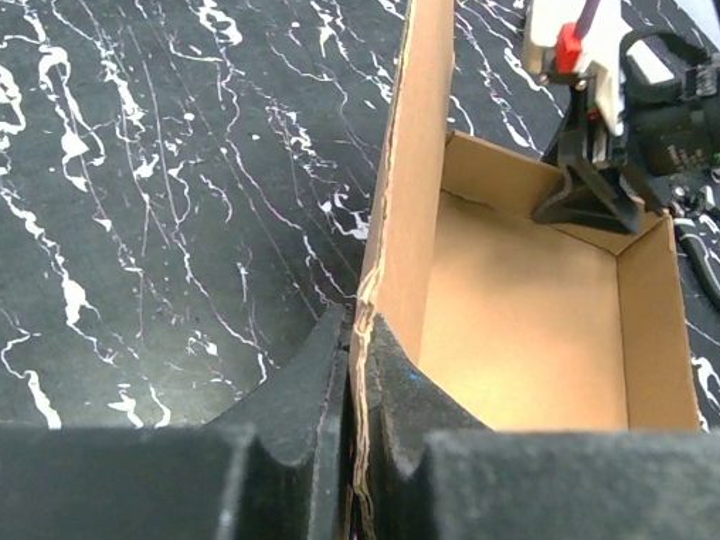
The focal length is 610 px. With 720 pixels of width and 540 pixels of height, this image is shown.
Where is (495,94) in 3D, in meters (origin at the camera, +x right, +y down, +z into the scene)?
(0.121, -0.157, 0.540)

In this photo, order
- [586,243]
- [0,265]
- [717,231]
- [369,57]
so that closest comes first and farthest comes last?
[0,265] → [586,243] → [369,57] → [717,231]

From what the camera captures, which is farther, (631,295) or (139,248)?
(631,295)

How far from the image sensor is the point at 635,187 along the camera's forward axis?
0.366m

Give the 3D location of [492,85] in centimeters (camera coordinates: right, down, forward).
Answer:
(12.0, -16.6, 54.5)

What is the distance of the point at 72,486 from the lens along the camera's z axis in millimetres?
32

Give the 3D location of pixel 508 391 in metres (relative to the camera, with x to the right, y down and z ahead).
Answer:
(0.098, 0.080, 0.406)

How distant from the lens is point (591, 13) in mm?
297

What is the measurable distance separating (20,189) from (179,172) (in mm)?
97

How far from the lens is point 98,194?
39.1cm

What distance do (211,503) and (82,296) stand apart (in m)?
0.362

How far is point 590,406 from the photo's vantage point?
41.9 centimetres

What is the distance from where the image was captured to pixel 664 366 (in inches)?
15.98

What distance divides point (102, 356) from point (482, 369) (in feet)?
0.772

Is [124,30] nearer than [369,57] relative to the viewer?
Yes

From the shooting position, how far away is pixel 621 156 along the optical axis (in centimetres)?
33.9

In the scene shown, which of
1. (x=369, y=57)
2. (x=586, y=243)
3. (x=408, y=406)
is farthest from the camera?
(x=369, y=57)

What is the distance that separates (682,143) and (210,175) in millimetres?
295

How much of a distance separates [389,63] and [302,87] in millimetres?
87

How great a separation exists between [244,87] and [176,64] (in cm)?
5.2

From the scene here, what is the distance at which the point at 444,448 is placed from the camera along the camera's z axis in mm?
35

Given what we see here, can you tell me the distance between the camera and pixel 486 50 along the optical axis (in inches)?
22.17
